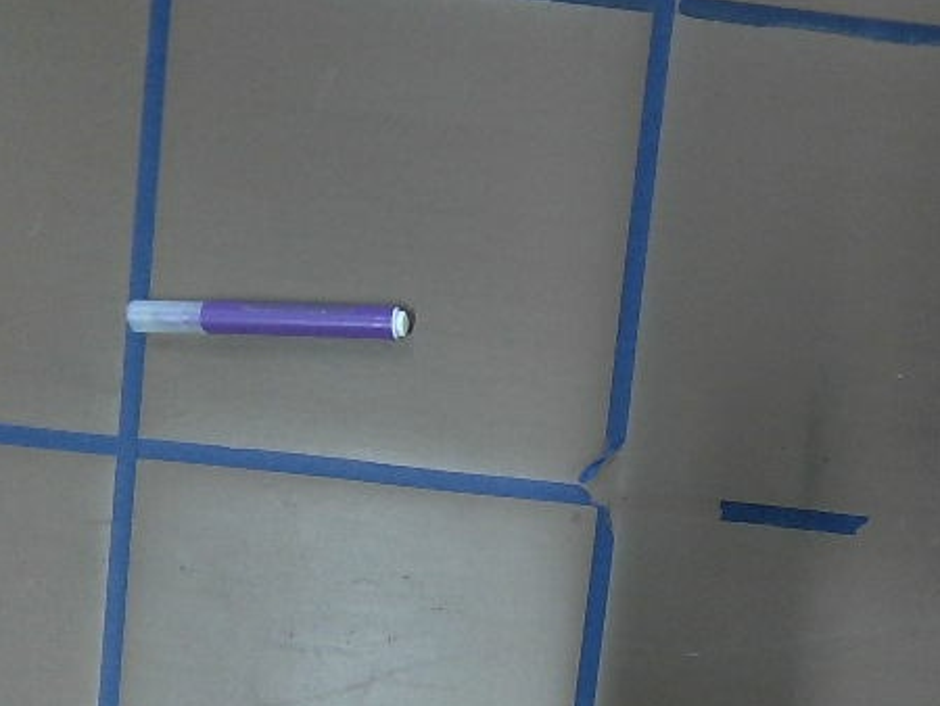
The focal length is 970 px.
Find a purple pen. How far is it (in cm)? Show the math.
Position in the image: (151, 318)
Endpoints: (128, 315), (410, 322)
Size in the image = √((410 − 128)² + (322 − 315)²) = 282 px
Actual size ≈ 13.6 cm
Depth = focal length × actual size ÷ size in the image = 970 × 13.6 ÷ 282 = 46.8 cm
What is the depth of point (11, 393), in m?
0.474
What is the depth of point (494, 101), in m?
0.464
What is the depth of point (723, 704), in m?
0.488
